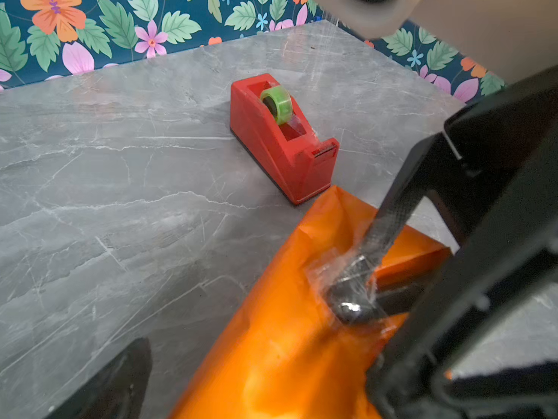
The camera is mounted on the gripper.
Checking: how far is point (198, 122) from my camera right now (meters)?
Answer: 0.358
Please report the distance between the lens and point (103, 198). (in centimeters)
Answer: 26.7
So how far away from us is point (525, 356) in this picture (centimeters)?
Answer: 23.9
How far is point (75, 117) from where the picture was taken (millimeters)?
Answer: 330
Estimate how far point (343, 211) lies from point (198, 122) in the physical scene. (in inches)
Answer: 11.7
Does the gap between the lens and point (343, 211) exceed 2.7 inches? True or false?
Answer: true
